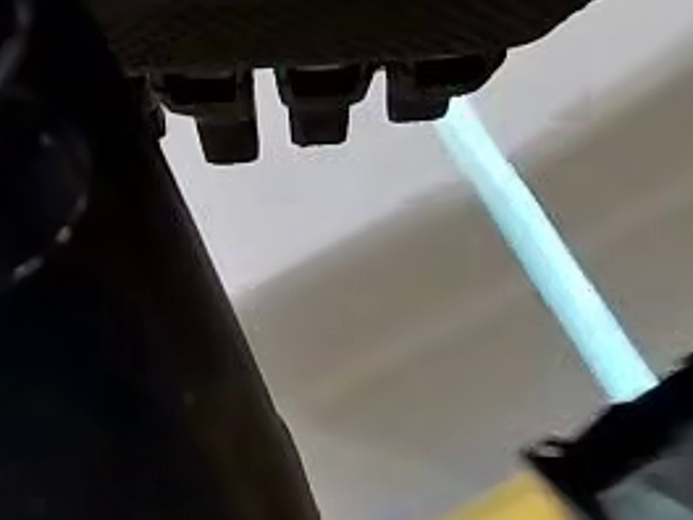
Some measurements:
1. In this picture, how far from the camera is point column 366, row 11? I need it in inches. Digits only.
2.8
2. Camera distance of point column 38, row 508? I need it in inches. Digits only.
2.3
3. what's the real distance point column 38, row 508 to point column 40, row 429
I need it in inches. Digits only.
0.3
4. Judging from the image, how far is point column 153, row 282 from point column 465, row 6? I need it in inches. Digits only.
1.4
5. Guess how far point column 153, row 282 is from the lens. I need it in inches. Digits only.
2.3
